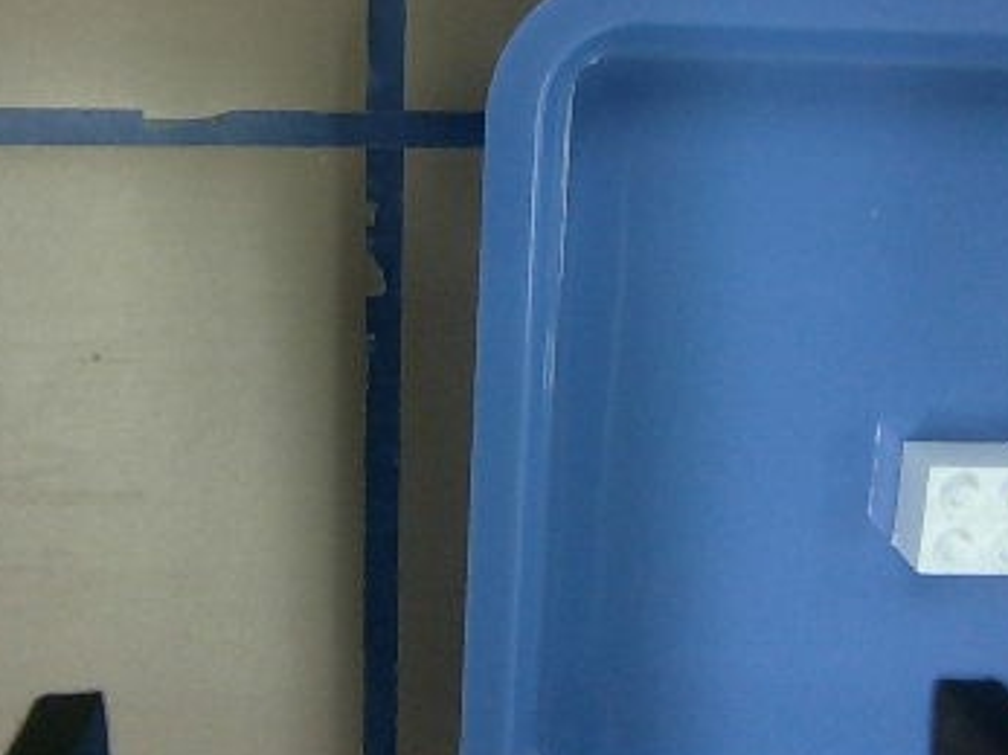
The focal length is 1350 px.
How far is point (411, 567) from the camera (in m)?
0.39
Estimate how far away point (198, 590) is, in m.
0.39
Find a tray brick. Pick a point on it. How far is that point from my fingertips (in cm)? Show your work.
Where the fingertips would meet: at (510, 714), depth ≈ 16.0 cm
Tray brick: at (965, 500), depth ≈ 36.5 cm
Forward = object depth - fingertip depth = 36.5 - 16.0 = 20.5 cm
Right of the fingertips ≈ 14.0 cm
Down from the fingertips ≈ 1.6 cm
Straight-line distance = √(forward² + right² + down²) = √(20.5² + 14.0² + 1.6²) = 24.9 cm
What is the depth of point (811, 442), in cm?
38.3
